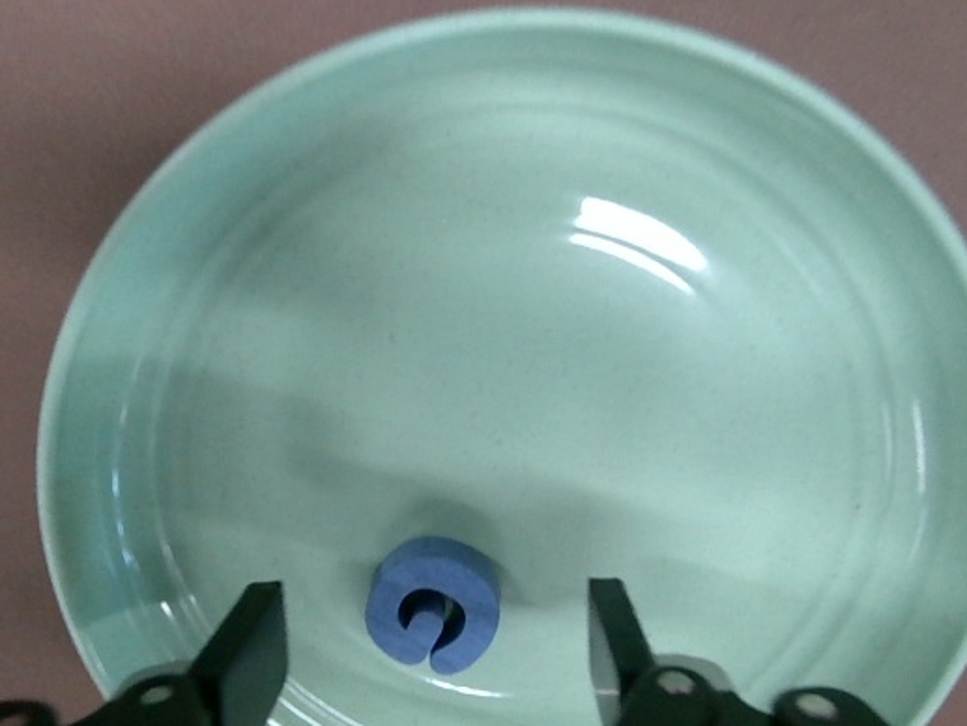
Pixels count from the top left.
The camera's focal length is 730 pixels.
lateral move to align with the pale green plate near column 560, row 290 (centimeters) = 2.7 to the right
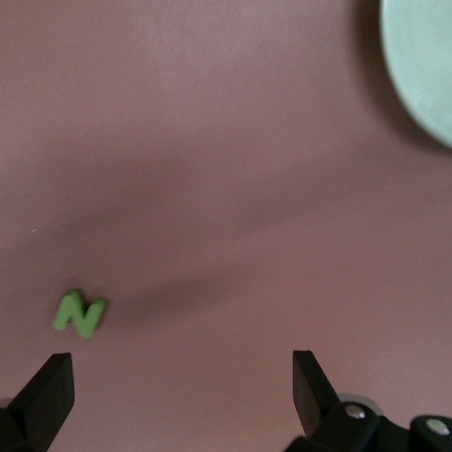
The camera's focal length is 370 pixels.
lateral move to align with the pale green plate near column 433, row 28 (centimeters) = 15.9 to the right
